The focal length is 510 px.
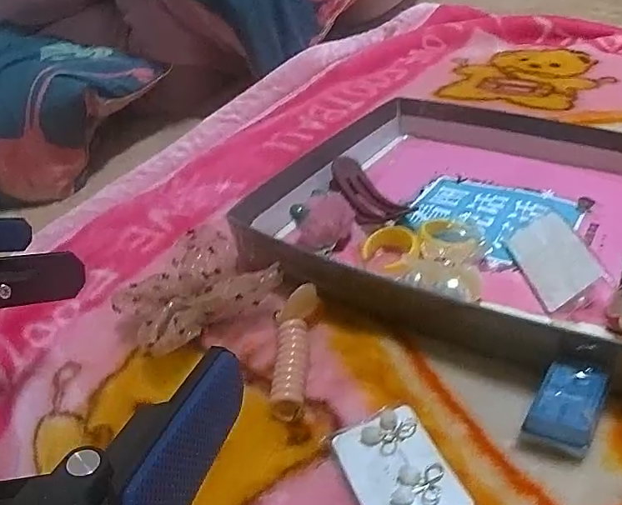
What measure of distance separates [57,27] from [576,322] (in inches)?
29.84

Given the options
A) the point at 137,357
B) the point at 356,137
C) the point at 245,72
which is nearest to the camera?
the point at 137,357

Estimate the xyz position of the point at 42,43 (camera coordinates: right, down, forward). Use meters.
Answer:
(-0.384, -0.262, 0.587)

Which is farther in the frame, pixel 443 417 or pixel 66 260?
pixel 443 417

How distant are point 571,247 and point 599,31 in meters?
0.54

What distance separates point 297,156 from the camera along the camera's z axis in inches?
19.33

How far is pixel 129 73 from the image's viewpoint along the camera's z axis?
1.888 ft

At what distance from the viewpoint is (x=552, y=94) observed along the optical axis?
499 mm

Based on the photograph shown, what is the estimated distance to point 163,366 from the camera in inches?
11.41

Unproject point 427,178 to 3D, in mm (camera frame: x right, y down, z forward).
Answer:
(94, -60, 404)

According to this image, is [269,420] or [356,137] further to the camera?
[356,137]

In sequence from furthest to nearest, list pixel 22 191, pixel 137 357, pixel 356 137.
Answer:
pixel 22 191, pixel 356 137, pixel 137 357

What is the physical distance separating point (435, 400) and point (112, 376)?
0.19 meters

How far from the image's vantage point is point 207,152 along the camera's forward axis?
1.761 ft

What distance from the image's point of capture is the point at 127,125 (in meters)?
0.68

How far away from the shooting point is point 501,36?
661 millimetres

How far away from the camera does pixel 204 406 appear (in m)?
0.10

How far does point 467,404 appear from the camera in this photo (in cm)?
23.4

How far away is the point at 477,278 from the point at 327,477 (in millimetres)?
136

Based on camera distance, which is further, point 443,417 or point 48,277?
point 443,417

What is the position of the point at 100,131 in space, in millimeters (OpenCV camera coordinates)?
(-285, -149, 623)

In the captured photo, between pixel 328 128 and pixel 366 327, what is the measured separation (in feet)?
0.96

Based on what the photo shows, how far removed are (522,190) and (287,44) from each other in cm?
38.6
